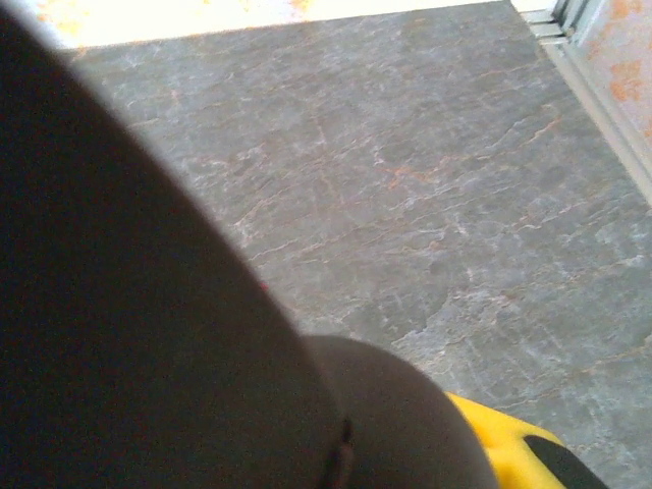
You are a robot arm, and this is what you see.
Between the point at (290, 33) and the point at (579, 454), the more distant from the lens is the point at (290, 33).
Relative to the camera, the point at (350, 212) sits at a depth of 35.0 cm.
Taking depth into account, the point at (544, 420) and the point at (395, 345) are 10.6 cm apart.
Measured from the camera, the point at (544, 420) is 25.9 cm away.
